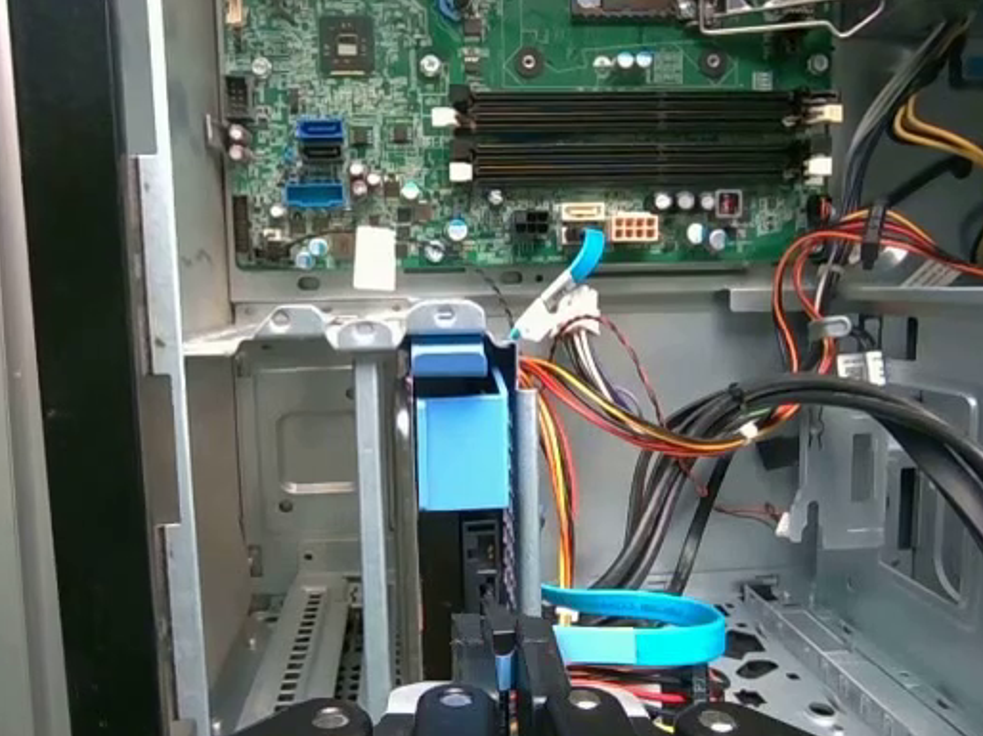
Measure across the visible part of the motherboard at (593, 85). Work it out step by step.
Real size ≈ 25.0 cm
Opposite edges: (224, 85), (829, 85)
Size in the image = 829 - 224 = 605 px
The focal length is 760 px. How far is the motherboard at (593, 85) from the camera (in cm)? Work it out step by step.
Depth = focal length · real size / size in the image = 760 · 25.0 / 605 = 31.4 cm
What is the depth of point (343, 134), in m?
0.306
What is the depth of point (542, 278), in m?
0.332
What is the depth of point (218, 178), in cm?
30.1
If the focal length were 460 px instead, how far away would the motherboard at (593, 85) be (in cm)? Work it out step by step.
Depth = focal length · real size / size in the image = 460 · 25.0 / 605 = 19.0 cm
